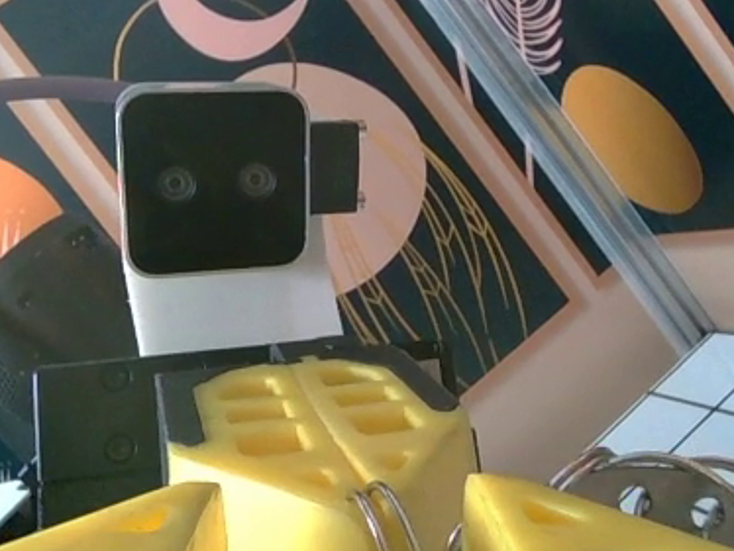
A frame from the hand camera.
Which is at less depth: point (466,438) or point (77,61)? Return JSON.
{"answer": "point (466,438)"}
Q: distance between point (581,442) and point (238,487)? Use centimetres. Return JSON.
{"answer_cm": 83.1}
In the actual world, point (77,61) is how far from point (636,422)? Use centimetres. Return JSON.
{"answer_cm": 66.8}
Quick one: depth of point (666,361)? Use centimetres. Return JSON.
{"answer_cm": 91.3}
